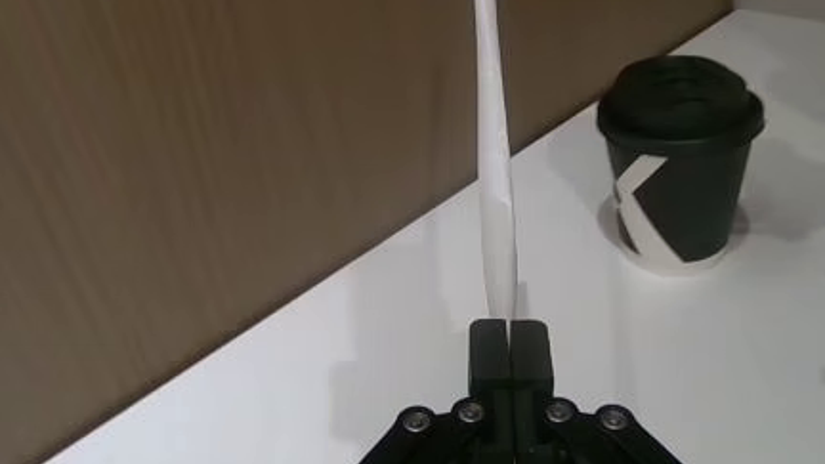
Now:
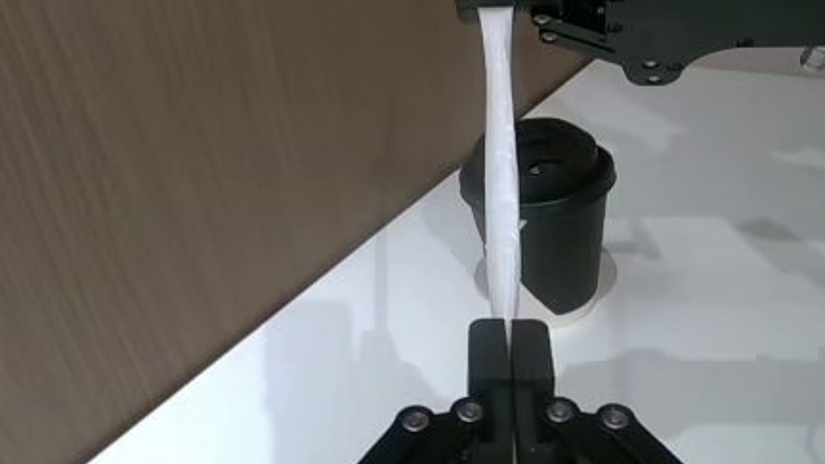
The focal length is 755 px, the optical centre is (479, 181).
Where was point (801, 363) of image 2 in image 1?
out of view
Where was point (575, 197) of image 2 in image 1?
[718, 139]
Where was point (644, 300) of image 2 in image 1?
[776, 258]
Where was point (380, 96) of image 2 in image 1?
[514, 26]
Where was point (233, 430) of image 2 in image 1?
[350, 340]
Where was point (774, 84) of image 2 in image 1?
out of view
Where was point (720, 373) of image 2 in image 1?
out of view
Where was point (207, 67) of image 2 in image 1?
out of view
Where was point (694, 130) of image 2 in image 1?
out of view
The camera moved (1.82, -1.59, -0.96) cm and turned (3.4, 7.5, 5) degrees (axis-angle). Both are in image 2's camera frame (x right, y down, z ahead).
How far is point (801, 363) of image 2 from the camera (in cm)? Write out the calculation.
Match in image 1: out of view, so can't triangulate
Depth ≈ 41.6 cm
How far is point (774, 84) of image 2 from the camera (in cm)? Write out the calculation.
Match in image 1: out of view, so can't triangulate
Depth ≈ 75.0 cm
